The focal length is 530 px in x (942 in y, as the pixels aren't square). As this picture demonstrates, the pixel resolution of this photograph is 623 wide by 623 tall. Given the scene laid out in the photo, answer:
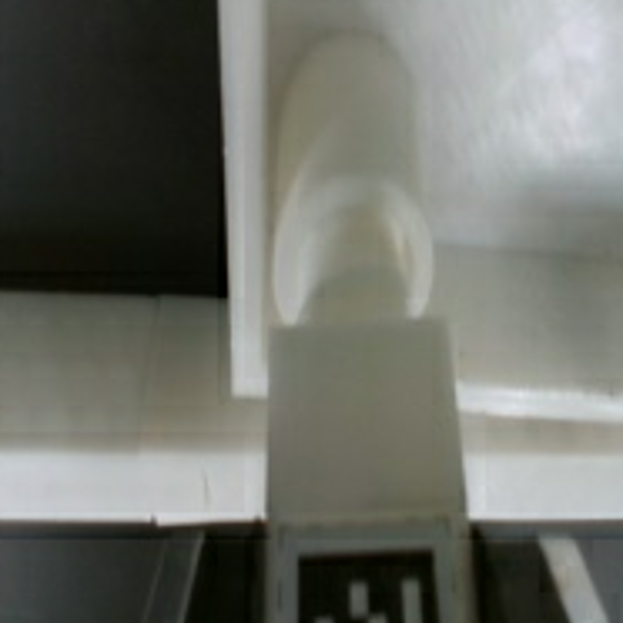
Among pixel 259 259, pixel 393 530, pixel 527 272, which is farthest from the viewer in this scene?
pixel 527 272

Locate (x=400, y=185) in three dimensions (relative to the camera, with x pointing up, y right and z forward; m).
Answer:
(0.013, 0.017, 0.098)

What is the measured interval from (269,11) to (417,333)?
55 mm

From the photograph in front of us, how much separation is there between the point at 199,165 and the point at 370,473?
7.9cm

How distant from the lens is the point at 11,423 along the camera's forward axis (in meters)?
0.14

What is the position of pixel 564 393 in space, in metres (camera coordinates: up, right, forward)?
(-0.011, 0.061, 0.127)

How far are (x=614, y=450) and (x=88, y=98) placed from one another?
0.14 meters

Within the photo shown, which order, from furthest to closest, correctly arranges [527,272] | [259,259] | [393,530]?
1. [527,272]
2. [259,259]
3. [393,530]

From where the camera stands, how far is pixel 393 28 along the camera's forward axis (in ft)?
0.37

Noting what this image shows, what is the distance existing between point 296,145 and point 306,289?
17 millimetres

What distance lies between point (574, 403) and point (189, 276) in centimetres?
10.4

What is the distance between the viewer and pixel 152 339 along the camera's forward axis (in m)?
0.15

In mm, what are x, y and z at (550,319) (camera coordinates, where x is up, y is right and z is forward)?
(-1, 62, 135)

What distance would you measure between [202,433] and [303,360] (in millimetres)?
71

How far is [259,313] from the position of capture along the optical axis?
115 millimetres

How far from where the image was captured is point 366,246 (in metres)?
0.10

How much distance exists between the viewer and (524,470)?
0.14 m

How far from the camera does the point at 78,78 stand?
12.2 cm

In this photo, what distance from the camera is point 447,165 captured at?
129 millimetres

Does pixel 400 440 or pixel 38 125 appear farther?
pixel 38 125

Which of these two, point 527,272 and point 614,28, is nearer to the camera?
point 614,28

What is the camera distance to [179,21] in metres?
0.12

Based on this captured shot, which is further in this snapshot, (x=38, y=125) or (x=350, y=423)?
(x=38, y=125)
